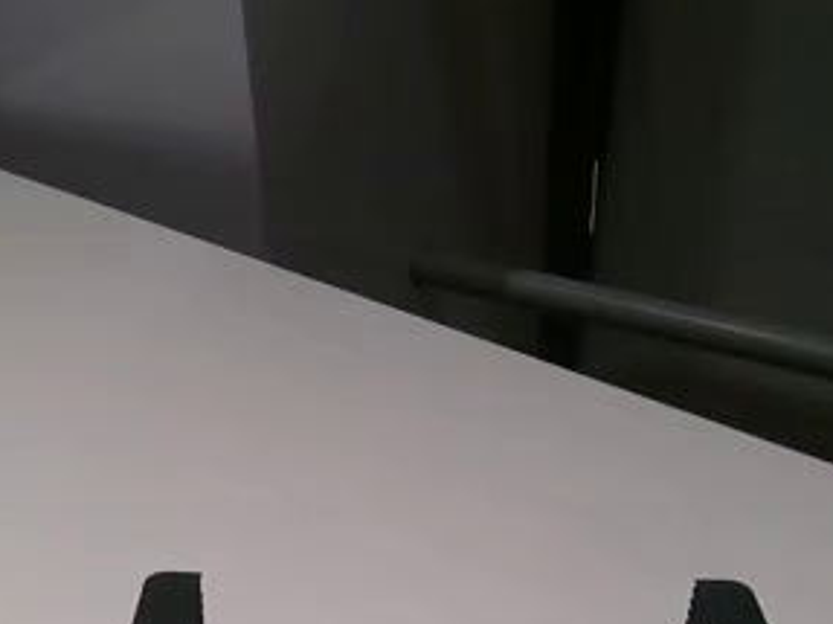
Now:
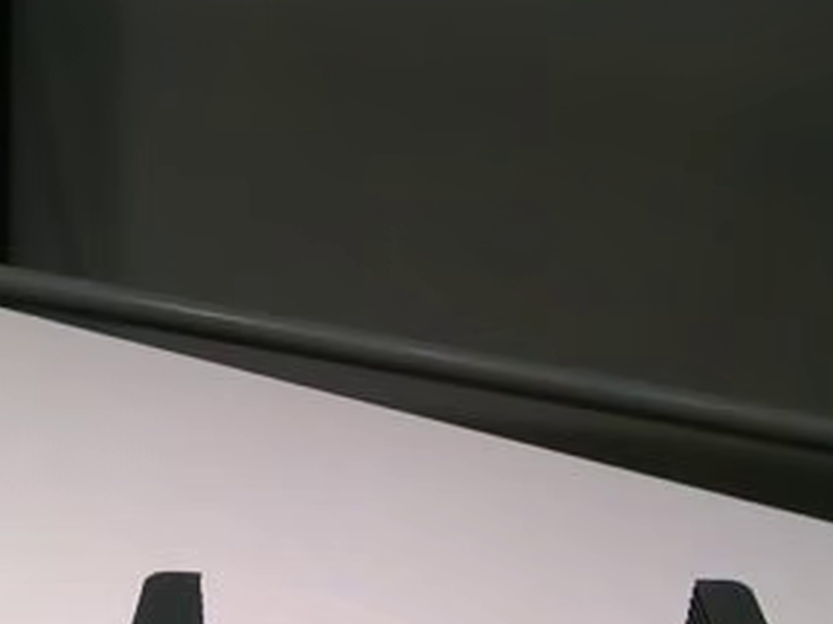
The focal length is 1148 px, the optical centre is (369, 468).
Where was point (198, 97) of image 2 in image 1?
[831, 104]
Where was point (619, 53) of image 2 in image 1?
out of view
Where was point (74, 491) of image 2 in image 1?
out of view
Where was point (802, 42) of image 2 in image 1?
out of view
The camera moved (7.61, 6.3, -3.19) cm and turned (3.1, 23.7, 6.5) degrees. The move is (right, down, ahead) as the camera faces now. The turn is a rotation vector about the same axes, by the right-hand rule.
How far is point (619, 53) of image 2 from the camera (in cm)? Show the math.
Same point in image 1: out of view, so can't triangulate
Estimated depth ~ 77.5 cm
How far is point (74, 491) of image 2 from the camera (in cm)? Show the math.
Same point in image 1: out of view, so can't triangulate
Estimated depth ~ 36.5 cm
